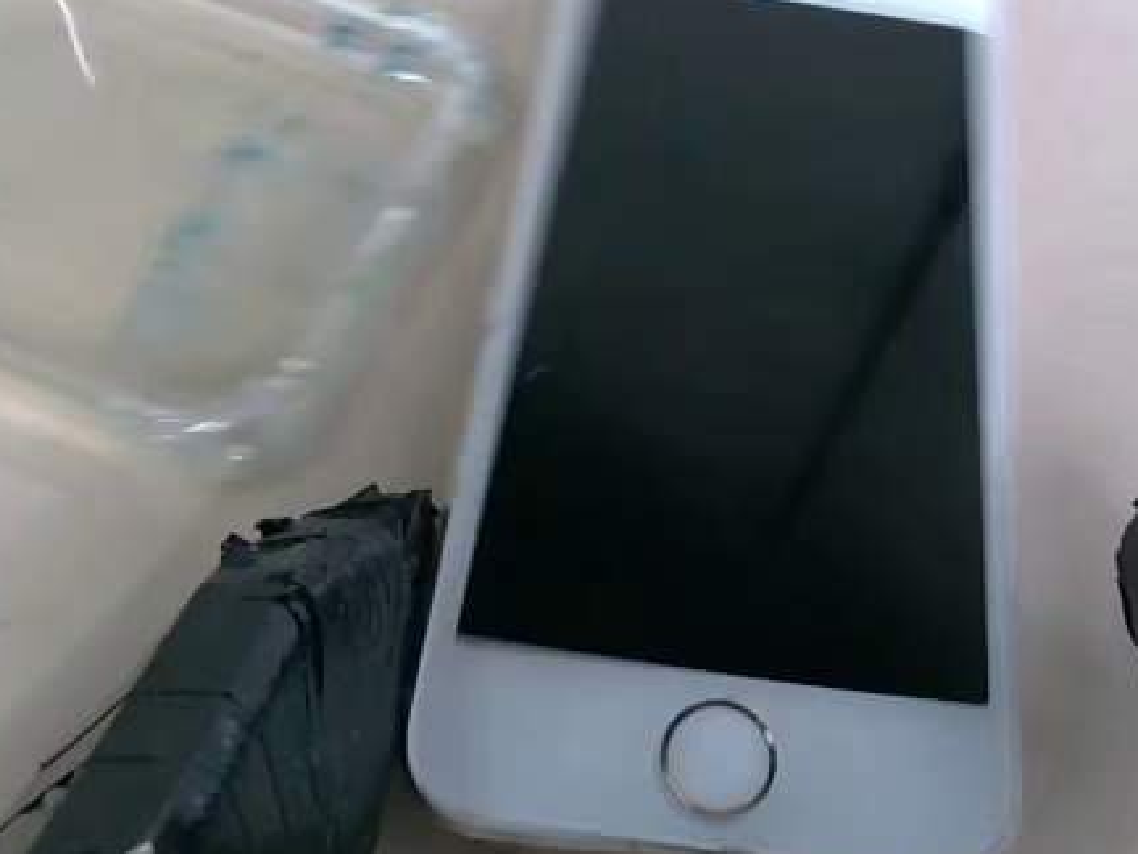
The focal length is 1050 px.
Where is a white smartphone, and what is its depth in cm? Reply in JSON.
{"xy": [723, 620], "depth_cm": 9.2}
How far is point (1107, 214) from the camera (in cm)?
13.0
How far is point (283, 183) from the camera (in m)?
0.116
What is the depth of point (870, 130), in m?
0.118
